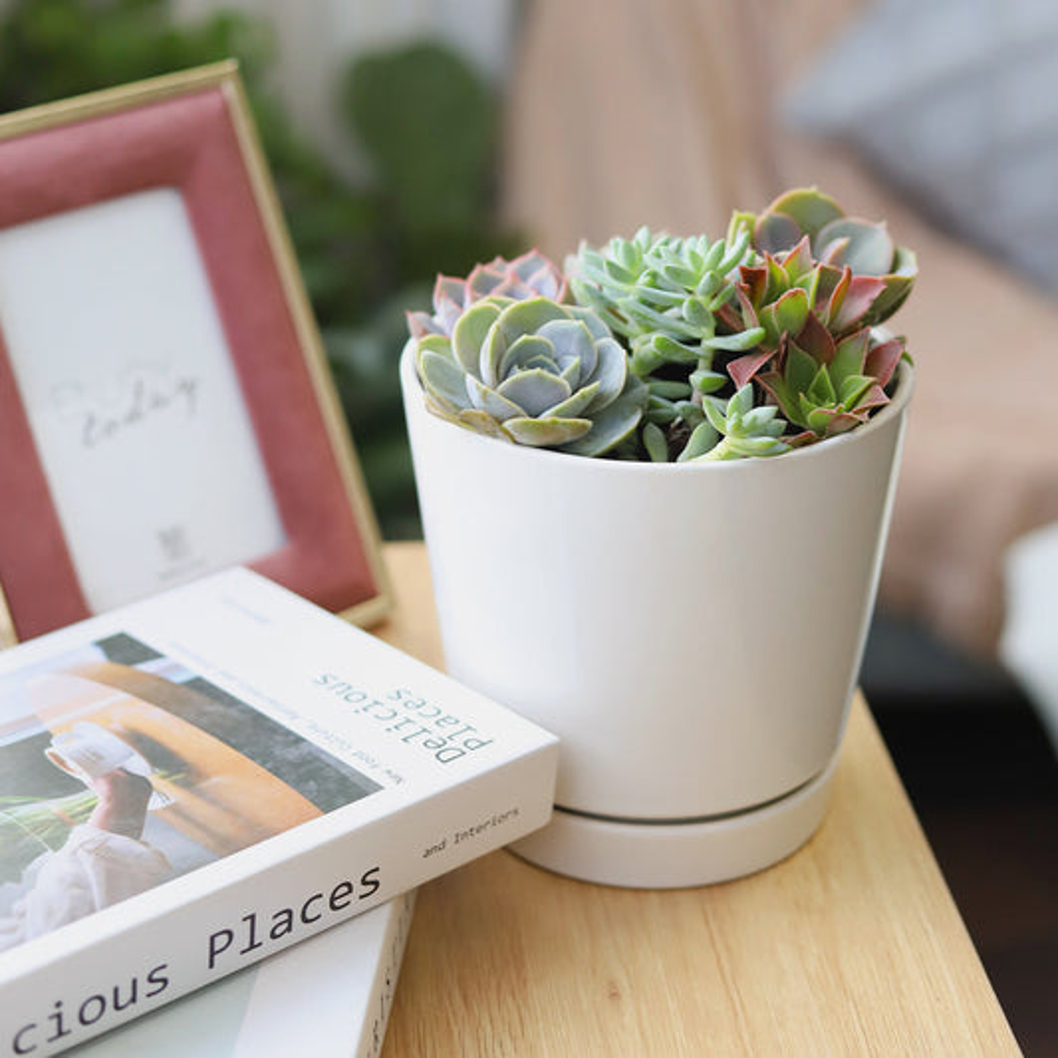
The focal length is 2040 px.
[request] Please determine how far apart the pink-tipped succulent near (834, 243) and the white ceramic planter near (663, 632) are. No need to be exact. Reply in plain English.
[reply] That's roughly 6 inches.
[request] Please determine how far apart the red-edged succulent near (489, 286) and the planter saucer near (677, 844) are. No need to be exact. Reply in plain English.
[reply] That's roughly 8 inches.
[request] Please determine how far apart the succulent arrangement near (677, 338) and pixel (18, 767) are. No need to be exact. Reply in plain English.
[reply] That's roughly 10 inches.
[request] Please determine how far apart the green succulent rosette near (532, 376) and pixel (656, 505) are. No need to be exact. Reply in plain English.
[reply] That's roughly 2 inches.
[request] Please determine how far apart pixel (695, 507) and pixel (300, 423) are. No need to be exact. Reply in plain English.
[reply] That's roughly 10 inches.
[request] Looking at this photo, would you say pixel (300, 423) is nearer to the camera than the white ceramic planter? (Y/N)
[reply] N
